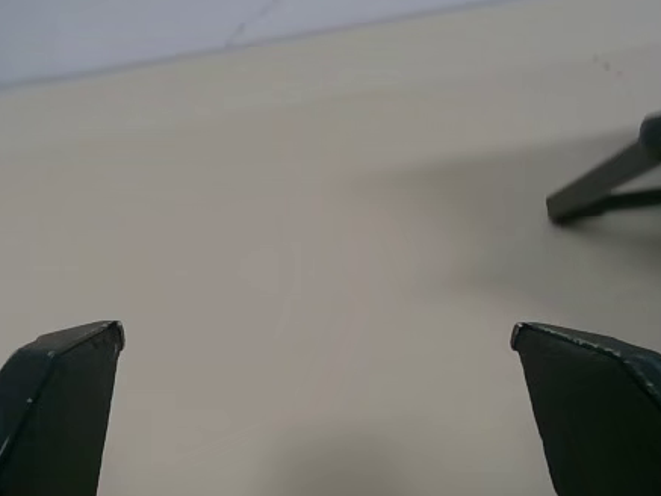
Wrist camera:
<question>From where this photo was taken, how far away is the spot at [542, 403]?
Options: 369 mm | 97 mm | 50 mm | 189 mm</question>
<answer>97 mm</answer>
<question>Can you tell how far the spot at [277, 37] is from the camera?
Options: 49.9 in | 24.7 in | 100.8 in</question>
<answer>24.7 in</answer>
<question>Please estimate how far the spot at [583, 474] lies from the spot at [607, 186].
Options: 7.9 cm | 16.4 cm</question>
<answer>16.4 cm</answer>
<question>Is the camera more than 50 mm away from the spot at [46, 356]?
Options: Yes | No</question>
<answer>Yes</answer>
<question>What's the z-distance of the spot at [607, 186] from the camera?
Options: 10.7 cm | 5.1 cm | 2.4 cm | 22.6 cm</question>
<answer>22.6 cm</answer>
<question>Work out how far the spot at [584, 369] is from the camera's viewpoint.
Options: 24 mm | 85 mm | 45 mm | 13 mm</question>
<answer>85 mm</answer>
